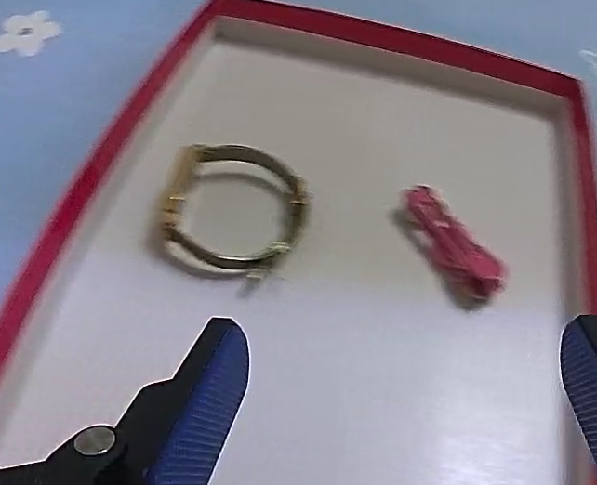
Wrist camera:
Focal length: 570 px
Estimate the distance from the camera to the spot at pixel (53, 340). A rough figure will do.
Relative to the camera, the spot at pixel (53, 340) sits at a depth of 21 centimetres.
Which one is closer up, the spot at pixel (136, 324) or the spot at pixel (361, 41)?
Between the spot at pixel (136, 324) and the spot at pixel (361, 41), the lens is nearest to the spot at pixel (136, 324).
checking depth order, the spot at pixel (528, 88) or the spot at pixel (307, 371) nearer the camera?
For the spot at pixel (528, 88) versus the spot at pixel (307, 371), closer to the camera is the spot at pixel (307, 371).
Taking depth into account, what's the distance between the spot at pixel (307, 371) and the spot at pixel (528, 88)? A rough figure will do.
Measured in 3D, the distance from the spot at pixel (307, 371) to the spot at pixel (528, 88) is 19 centimetres.
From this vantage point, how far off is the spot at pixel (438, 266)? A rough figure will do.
In this image, the depth of the spot at pixel (438, 266) is roughly 24 centimetres.
